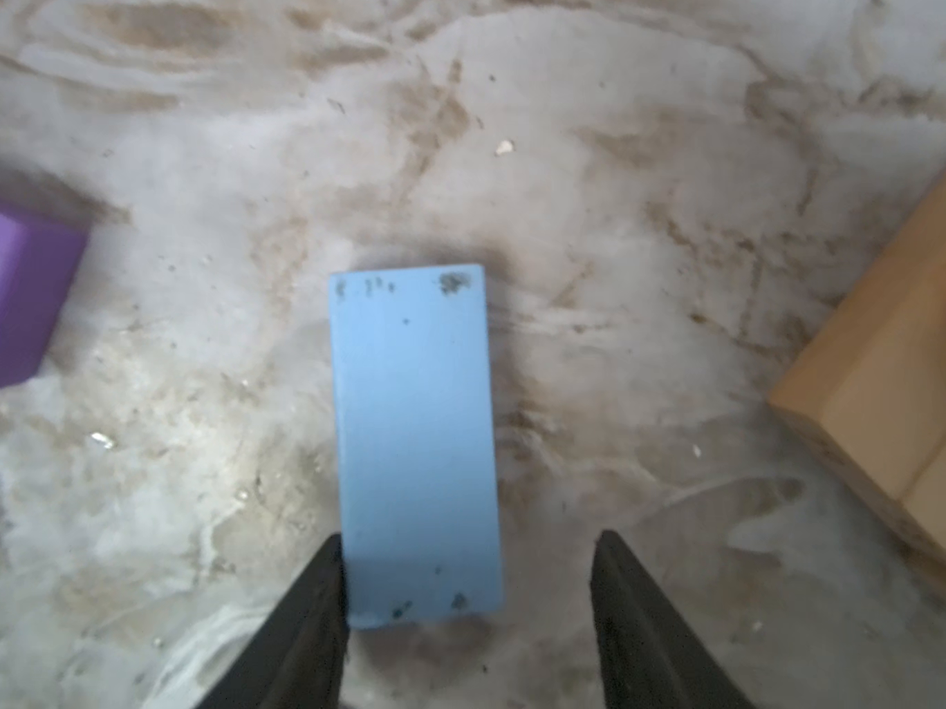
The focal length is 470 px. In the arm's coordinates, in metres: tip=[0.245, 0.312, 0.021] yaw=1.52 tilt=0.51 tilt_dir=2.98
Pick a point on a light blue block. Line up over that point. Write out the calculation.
Light blue block: pixel (418, 427)
Going straight down, the gripper lands at: (469, 559)
Gap right in the image ~ -0.010 m
Gap up in the image ~ 0.027 m
Image right, in the arm's axes = (cos(yaw), sin(yaw)) = (cos(1.52), sin(1.52)) = (0.051, 0.999)
Image up, in the arm's axes = (-sin(yaw), cos(yaw)) = (-0.999, 0.051)
Move = gap right * image right + gap up * image up = -0.010 * (0.051, 0.999) + 0.027 * (-0.999, 0.051) = (-0.027, -0.009) m
New position = tip + move = (0.245, 0.312) + (-0.027, -0.009) = (0.218, 0.303) m
Length of the move = sqrt((-0.027)**2 + (-0.009)**2) = 0.028 m
Already lined up (within 0.02 m)? 0.028 >= 0.02, so no
